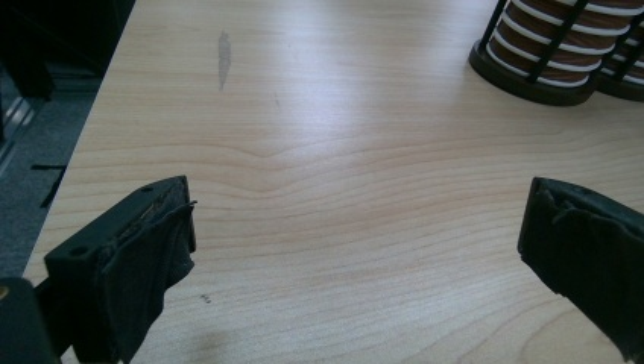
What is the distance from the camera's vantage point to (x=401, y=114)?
0.737 ft

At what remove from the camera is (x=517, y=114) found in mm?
248

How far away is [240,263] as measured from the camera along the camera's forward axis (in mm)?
132

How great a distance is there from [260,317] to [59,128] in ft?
4.35

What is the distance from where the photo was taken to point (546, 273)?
0.08m

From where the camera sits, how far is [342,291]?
129mm

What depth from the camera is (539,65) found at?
0.825 ft

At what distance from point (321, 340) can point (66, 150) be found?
48.48 inches

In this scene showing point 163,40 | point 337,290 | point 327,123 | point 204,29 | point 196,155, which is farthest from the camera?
point 204,29

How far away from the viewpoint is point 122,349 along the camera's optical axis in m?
0.06

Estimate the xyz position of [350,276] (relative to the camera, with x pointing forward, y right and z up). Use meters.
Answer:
(0.134, 0.012, -0.039)

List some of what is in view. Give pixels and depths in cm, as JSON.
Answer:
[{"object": "holder bases", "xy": [536, 90], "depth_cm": 25.9}]

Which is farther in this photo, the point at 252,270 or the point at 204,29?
the point at 204,29

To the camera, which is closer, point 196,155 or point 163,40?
point 196,155

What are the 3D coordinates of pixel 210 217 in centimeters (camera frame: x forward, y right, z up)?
(14.5, -4.9, -1.6)

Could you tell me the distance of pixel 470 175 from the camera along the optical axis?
7.47 inches

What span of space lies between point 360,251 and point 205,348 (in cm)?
7.0
